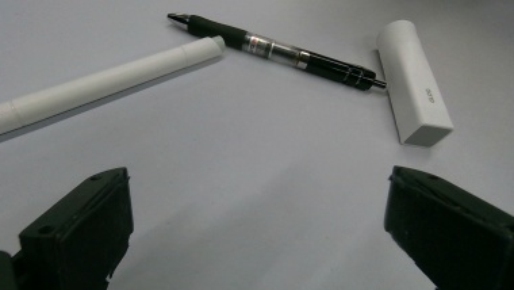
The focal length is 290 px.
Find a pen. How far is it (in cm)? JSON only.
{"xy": [279, 52], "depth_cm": 18.6}
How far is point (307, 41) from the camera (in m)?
0.210
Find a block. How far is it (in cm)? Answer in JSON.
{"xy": [414, 81], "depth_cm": 16.8}
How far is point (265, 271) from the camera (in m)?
0.123
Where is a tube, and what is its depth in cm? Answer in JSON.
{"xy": [83, 87], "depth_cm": 14.8}
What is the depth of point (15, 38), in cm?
17.5
